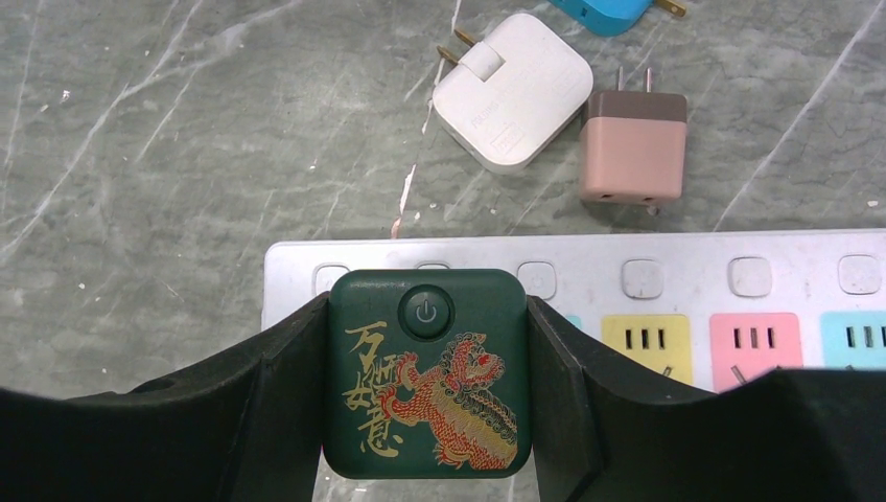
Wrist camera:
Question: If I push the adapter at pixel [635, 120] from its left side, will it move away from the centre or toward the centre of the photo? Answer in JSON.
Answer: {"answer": "away from the centre"}

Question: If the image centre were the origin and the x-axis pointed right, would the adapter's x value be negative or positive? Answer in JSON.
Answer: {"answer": "positive"}

